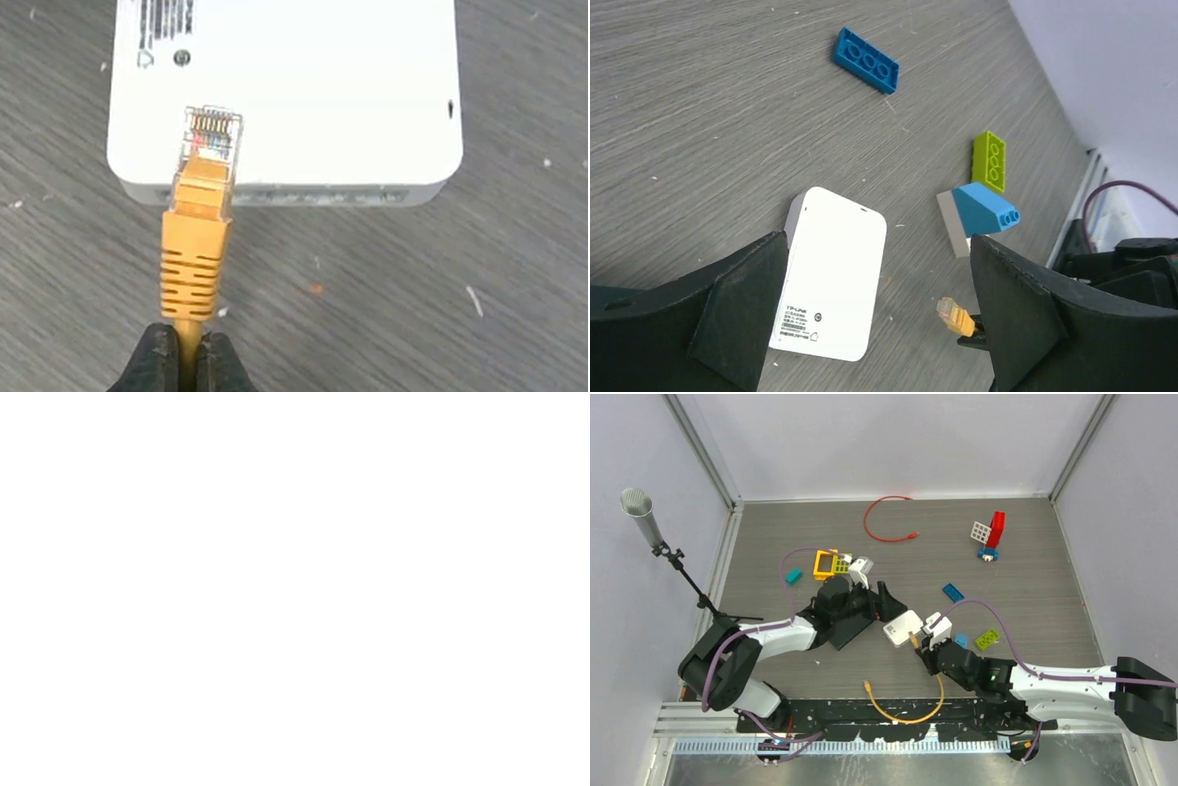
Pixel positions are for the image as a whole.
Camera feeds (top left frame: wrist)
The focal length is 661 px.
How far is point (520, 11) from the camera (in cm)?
21.8
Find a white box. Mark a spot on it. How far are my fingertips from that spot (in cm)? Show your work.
Where the fingertips would meet: pixel (190, 347), depth ≈ 14.9 cm
White box: pixel (314, 61), depth ≈ 19.6 cm
Forward = object depth - fingertip depth = 19.6 - 14.9 = 4.7 cm
Right of the fingertips ≈ 3.6 cm
Down from the fingertips ≈ -7.9 cm
Distance = √(forward² + right² + down²) = √(4.7² + 3.6² + (-7.9)²) = 9.9 cm
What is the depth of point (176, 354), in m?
0.13
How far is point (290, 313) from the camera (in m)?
0.20
